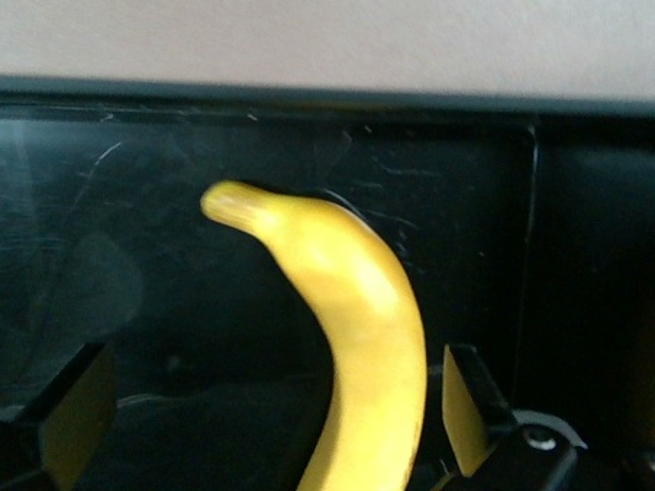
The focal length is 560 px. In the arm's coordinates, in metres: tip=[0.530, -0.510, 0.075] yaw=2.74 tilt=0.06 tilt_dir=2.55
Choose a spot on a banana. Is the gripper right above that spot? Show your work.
Banana: at (354, 333)
Where the gripper would land: (279, 292)
Offset right in the image ≈ 0.027 m
Offset up in the image ≈ -0.005 m
Image right, in the arm's axes = (cos(yaw), sin(yaw)) = (cos(2.74), sin(2.74)) = (-0.920, 0.391)
Image up, in the arm's axes = (-sin(yaw), cos(yaw)) = (-0.391, -0.920)
Move = offset right × image right + offset up × image up = 0.027 × (-0.920, 0.391) + (-0.005) × (-0.391, -0.920) = (-0.023, 0.015) m
Goal = tip + move = (0.530, -0.510) + (-0.023, 0.015) = (0.507, -0.495) m
Length of the move = √((-0.023)² + 0.015²) = 0.027 m
Lined up (within 0.02 m)? 0.027 ≥ 0.02, so no
